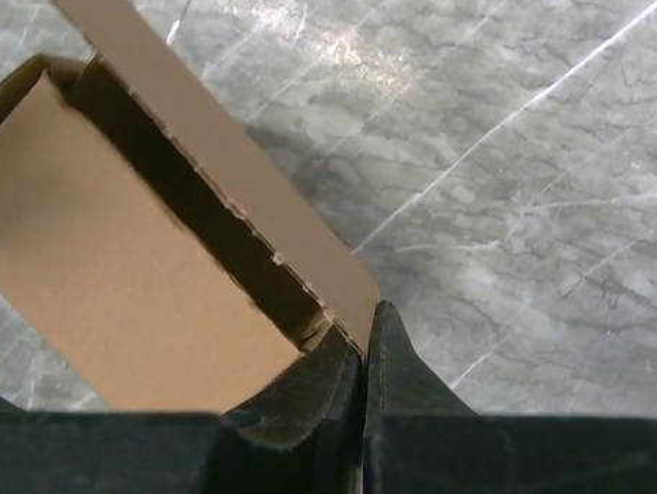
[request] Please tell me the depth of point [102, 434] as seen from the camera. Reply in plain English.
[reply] The camera is separated from point [102, 434] by 3.5 cm.
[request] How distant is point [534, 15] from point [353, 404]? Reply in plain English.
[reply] The estimated distance from point [534, 15] to point [353, 404] is 20.7 cm.
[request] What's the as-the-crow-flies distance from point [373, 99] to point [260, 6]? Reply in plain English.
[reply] The direct distance between point [373, 99] and point [260, 6] works out to 6.6 cm.
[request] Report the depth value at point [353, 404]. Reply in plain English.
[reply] The depth of point [353, 404] is 8.7 cm.
